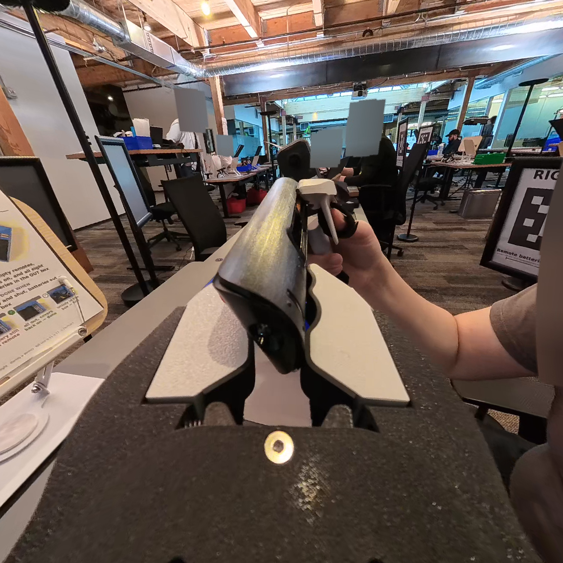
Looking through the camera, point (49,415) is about 39.0 cm away.
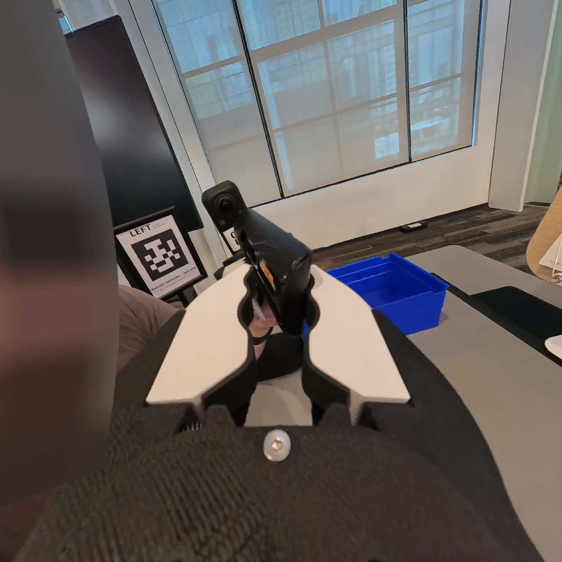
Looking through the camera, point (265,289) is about 13.4 cm away.
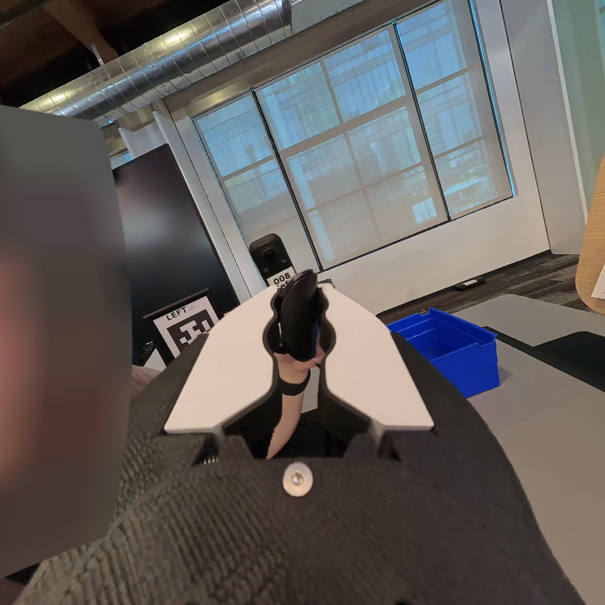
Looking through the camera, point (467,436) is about 6.2 cm away.
